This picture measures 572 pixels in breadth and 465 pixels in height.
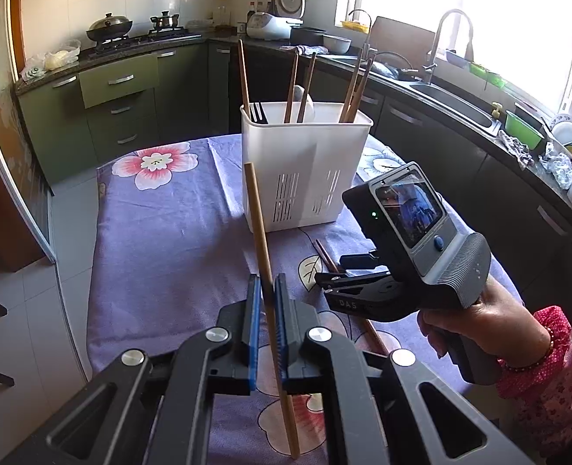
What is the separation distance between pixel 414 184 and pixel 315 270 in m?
0.167

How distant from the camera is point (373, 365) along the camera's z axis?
7.8cm

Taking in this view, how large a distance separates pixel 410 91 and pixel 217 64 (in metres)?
1.238

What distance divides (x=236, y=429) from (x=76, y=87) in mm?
1696

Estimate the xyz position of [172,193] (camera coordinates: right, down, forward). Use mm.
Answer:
(-177, -60, 391)

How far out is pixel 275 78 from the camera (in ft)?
3.788

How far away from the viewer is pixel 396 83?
812mm

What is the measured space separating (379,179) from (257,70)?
1.320 metres

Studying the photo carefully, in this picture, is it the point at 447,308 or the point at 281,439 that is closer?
the point at 447,308

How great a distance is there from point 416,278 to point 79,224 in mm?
1617

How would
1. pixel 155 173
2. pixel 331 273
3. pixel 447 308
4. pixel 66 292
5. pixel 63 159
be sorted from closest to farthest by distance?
pixel 447 308, pixel 331 273, pixel 155 173, pixel 66 292, pixel 63 159

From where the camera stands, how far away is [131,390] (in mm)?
51

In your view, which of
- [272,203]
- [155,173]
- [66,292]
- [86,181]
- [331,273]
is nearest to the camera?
[331,273]

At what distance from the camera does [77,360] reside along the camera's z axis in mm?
730

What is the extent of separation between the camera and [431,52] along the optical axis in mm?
893

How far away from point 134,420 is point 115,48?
6.309 ft

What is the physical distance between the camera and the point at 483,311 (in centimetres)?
14.7

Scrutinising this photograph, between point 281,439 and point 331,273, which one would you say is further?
point 331,273

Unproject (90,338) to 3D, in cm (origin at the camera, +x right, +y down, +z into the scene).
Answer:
(-20.9, 12.1, 21.8)

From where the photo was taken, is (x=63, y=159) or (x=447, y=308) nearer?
(x=447, y=308)

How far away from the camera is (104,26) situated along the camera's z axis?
96.6 centimetres

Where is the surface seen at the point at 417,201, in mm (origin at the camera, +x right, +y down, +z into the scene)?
(105, -23, 193)

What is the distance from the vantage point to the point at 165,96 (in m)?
1.458
